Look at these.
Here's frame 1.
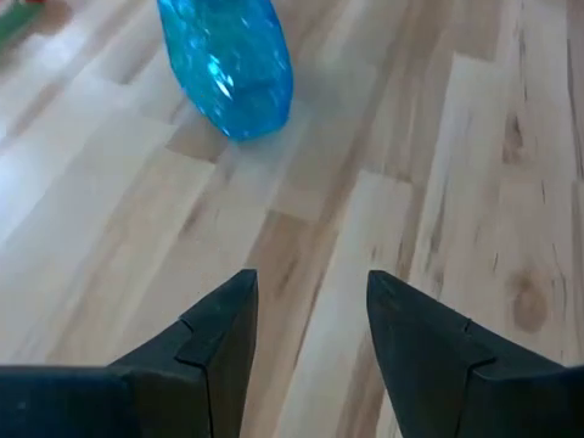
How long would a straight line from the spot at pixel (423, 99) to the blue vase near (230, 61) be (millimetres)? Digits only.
151
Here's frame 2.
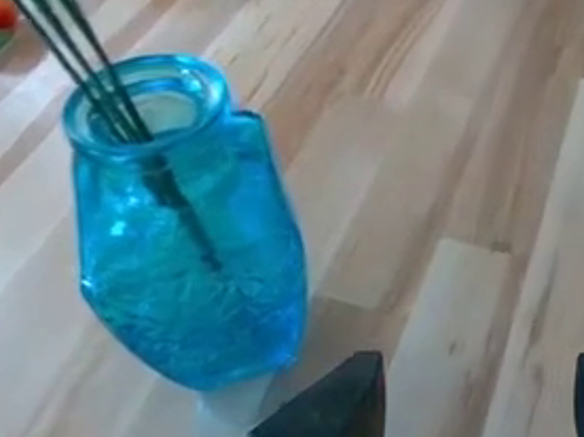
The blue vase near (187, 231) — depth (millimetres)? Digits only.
221
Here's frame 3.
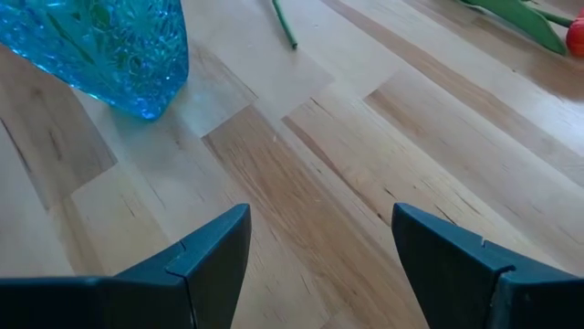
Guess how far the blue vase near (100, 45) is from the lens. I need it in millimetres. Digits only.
122
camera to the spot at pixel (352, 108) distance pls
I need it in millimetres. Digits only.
181
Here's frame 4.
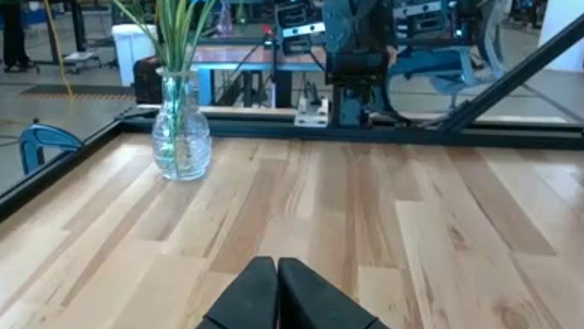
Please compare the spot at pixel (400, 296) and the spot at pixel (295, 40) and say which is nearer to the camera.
spot at pixel (400, 296)
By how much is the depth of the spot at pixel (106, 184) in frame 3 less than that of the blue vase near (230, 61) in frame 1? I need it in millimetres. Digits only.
63
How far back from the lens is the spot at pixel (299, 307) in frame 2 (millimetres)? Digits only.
256
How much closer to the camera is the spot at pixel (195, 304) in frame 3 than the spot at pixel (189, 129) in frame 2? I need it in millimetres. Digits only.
144
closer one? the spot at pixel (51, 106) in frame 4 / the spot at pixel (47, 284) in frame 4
spot at pixel (47, 284) in frame 4
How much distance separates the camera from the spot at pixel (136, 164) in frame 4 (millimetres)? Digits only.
654
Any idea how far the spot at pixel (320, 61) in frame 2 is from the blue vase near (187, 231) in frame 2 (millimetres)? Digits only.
234
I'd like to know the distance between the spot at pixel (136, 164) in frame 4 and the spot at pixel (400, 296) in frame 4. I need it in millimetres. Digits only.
414
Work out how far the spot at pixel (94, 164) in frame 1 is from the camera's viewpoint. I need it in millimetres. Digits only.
252
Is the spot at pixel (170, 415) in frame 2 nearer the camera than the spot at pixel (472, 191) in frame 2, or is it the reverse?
spot at pixel (170, 415) in frame 2
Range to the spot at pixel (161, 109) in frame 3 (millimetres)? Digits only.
181
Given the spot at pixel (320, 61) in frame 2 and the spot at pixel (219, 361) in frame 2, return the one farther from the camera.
spot at pixel (320, 61) in frame 2
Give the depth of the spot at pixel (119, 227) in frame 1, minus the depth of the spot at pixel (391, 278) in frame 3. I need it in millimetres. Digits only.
90
